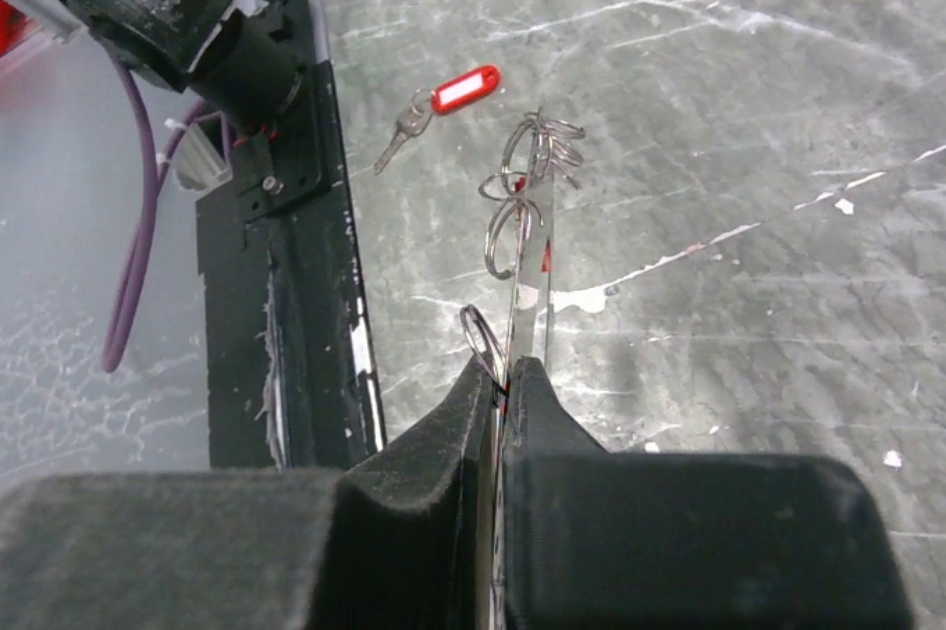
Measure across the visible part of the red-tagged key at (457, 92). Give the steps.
True span ≈ 4.7 cm
Opposite edges: (431, 105), (498, 74)
Apparent span = √((498 - 431)² + (105 - 74)²) = 74 px
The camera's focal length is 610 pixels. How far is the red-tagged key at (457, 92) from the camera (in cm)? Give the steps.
Depth = focal length × true span / apparent span = 610 × 4.7 / 74 = 38.7 cm
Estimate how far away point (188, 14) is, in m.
0.337
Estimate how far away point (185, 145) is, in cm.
47.3
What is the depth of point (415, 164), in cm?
38.2
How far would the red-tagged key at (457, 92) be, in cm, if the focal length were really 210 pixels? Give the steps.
Depth = focal length × true span / apparent span = 210 × 4.7 / 74 = 13.3 cm
